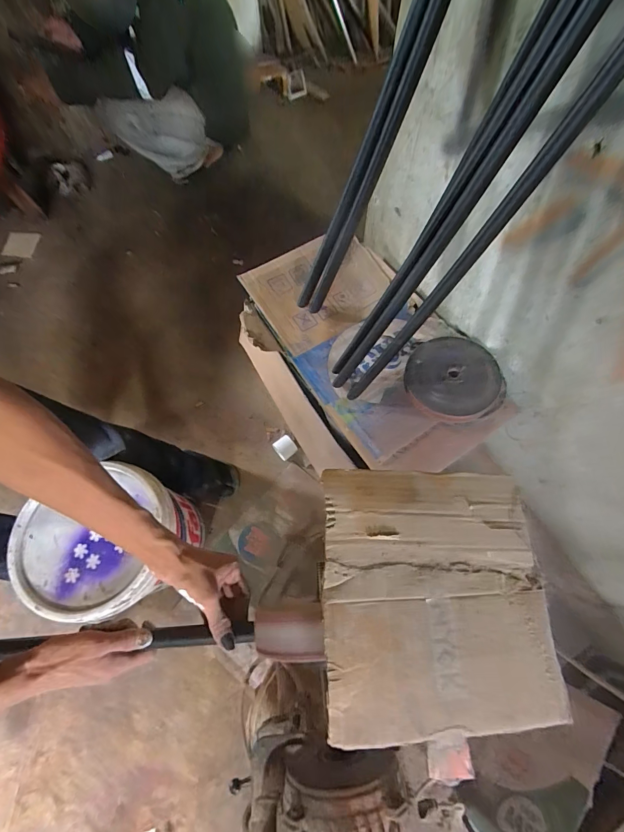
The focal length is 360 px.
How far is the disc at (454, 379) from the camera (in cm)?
77.0
